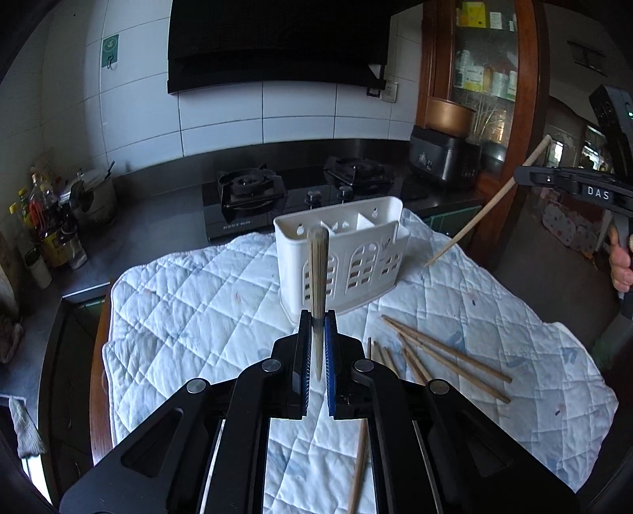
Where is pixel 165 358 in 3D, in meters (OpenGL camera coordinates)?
(-0.213, -0.141, -0.267)

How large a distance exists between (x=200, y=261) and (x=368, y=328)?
0.334 m

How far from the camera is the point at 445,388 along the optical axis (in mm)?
62

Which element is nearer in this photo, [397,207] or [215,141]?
[397,207]

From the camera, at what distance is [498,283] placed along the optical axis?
41.6cm

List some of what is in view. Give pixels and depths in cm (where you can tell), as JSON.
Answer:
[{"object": "white utensil holder", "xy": [348, 257], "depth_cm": 29.5}, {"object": "wooden chopstick", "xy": [317, 272]}, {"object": "rice cooker", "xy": [442, 162], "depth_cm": 83.8}, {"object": "pot", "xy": [100, 198]}, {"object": "quilted cloth", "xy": [190, 300], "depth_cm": 35.9}]

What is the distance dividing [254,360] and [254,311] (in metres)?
0.084

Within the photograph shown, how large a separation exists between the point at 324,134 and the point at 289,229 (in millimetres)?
871

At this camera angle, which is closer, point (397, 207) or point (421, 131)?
point (397, 207)

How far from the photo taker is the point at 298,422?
0.734 ft

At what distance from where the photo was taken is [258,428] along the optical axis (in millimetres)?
49

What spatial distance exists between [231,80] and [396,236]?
2.593 feet

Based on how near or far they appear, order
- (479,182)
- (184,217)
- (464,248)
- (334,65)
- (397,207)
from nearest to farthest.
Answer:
1. (397,207)
2. (184,217)
3. (334,65)
4. (479,182)
5. (464,248)

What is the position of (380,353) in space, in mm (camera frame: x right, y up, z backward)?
(82, -129, -300)

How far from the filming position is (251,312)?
350mm

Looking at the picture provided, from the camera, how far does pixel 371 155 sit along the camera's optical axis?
3.724 feet

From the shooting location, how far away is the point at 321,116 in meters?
0.946

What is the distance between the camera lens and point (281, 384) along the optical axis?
74 millimetres
